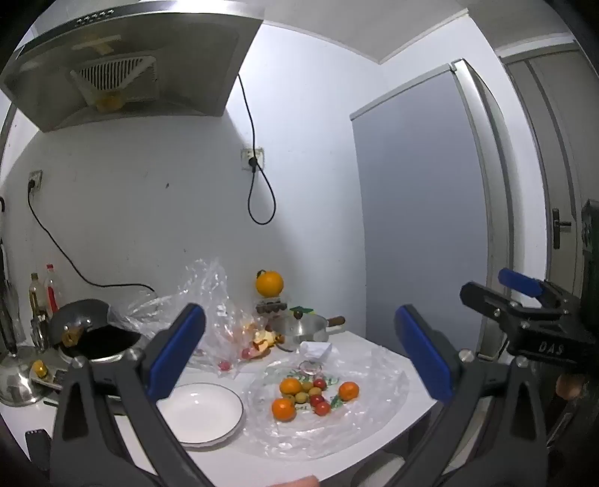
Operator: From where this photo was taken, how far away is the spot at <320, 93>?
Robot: about 39.7 in
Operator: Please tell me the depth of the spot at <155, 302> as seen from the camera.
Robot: about 22.6 in
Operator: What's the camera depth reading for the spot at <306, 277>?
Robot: about 37.8 in
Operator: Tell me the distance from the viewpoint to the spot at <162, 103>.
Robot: about 26.0 in
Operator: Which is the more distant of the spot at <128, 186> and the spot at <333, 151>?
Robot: the spot at <333, 151>
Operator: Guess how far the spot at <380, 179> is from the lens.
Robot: about 29.0 in
